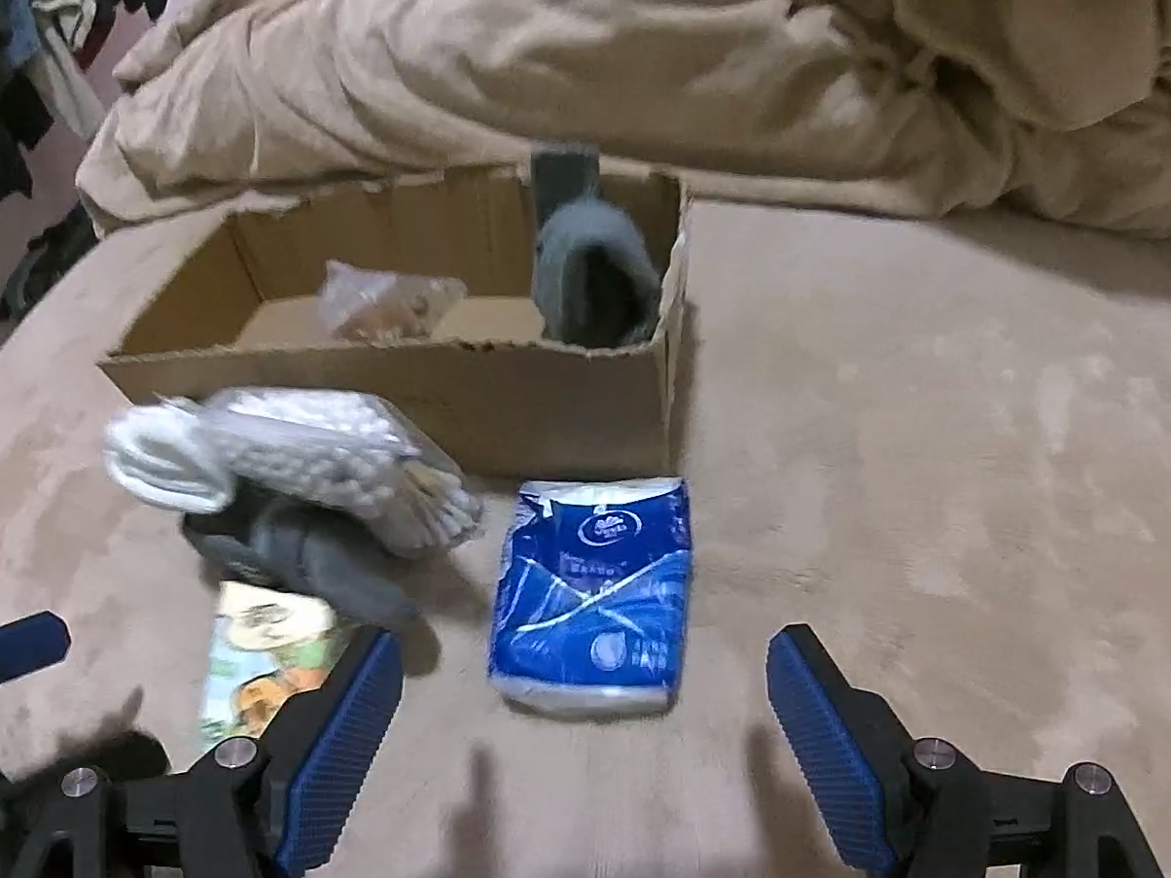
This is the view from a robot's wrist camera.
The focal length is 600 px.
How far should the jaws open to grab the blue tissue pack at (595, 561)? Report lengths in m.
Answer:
0.056 metres
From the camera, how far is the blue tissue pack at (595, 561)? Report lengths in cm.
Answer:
17.4 centimetres
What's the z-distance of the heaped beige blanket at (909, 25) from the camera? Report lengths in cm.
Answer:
25.8 centimetres
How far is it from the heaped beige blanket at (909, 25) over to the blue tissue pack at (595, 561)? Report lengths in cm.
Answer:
37.8 centimetres
